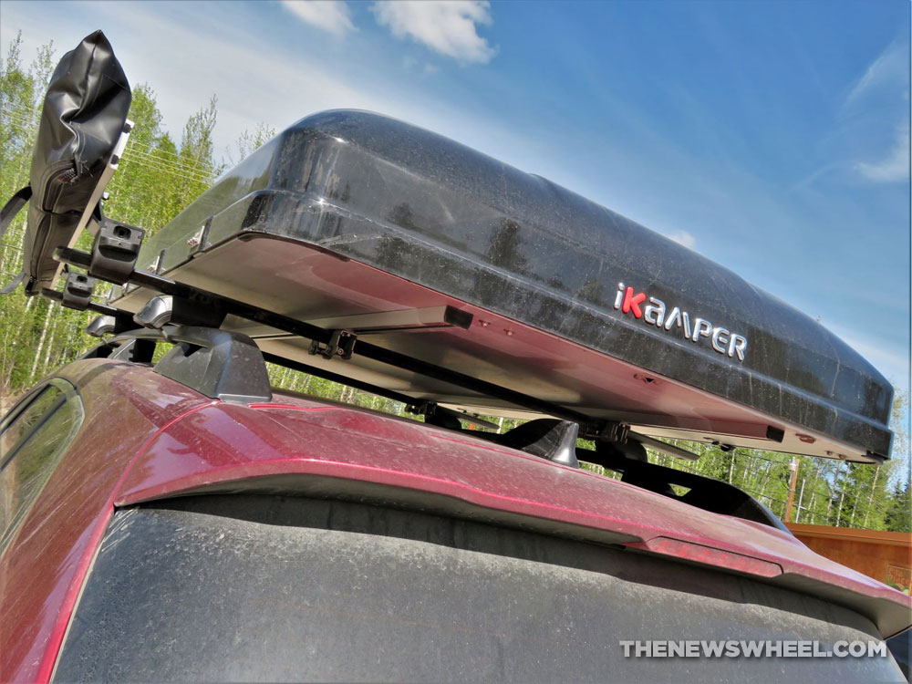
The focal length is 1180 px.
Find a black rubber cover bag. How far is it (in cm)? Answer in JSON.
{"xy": [71, 150], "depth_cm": 193.4}
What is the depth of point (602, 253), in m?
2.144
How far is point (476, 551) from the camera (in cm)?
166.5
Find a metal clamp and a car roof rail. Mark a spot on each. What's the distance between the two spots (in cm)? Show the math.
Metal clamp: at (115, 251), depth ≈ 214.4 cm
Car roof rail: at (197, 360), depth ≈ 203.7 cm
Offset in the image plane ≈ 26.3 cm
Depth offset = 214.4 − 203.7 = 10.7 cm
Straight-line distance = √(offset in the image plane² + depth offset²) = √(26.3² + 10.7²) = 28.4 cm
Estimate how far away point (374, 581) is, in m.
1.576
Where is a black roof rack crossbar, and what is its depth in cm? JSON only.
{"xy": [327, 338], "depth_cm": 265.1}
